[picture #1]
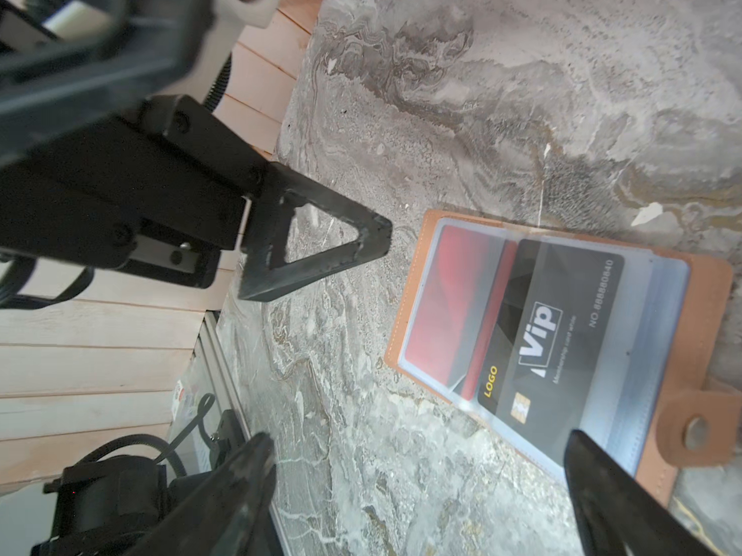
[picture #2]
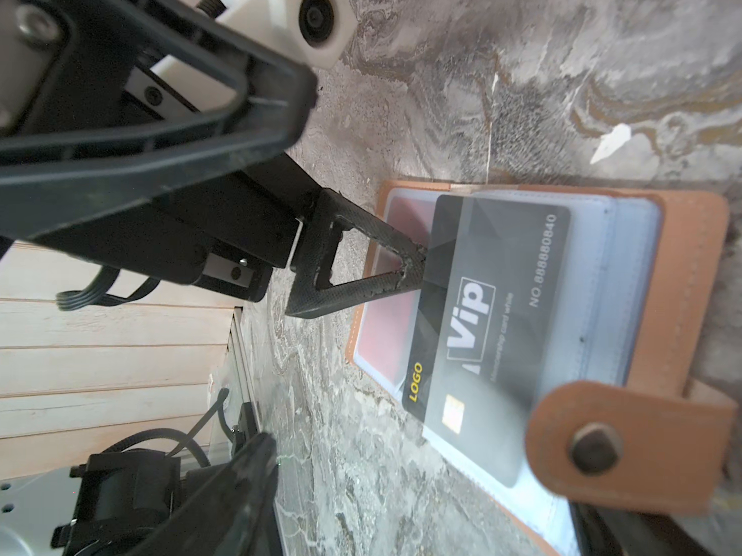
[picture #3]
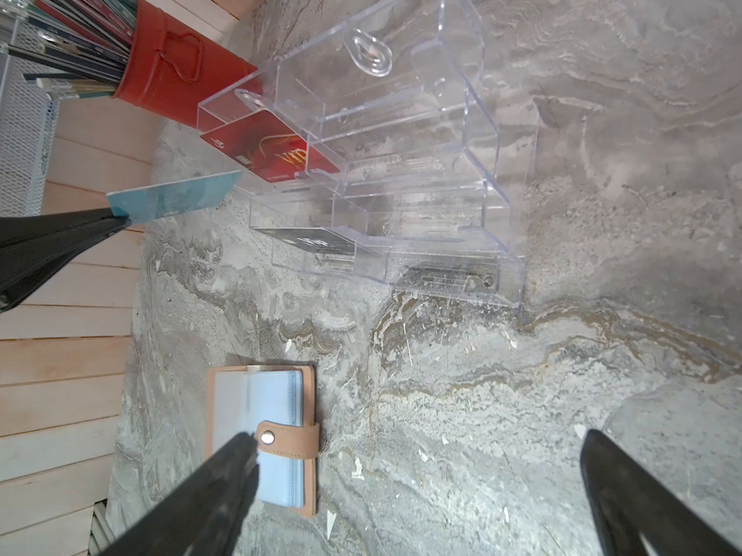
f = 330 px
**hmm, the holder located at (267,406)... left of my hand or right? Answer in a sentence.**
To reach the holder located at (267,406), the hand has to go left.

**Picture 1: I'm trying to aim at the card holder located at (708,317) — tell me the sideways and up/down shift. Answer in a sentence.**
Pointing the fingers straight at the card holder located at (708,317) calls for a shift of 4.2 inches right and 0.6 inches up.

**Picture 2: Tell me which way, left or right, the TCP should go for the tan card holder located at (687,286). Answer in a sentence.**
Horizontally, the tan card holder located at (687,286) is offset from the gripper to the right.

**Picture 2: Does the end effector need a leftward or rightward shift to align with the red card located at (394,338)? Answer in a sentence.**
With respect to the fingers, the red card located at (394,338) is located on the left.

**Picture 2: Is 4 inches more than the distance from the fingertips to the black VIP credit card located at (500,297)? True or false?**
true

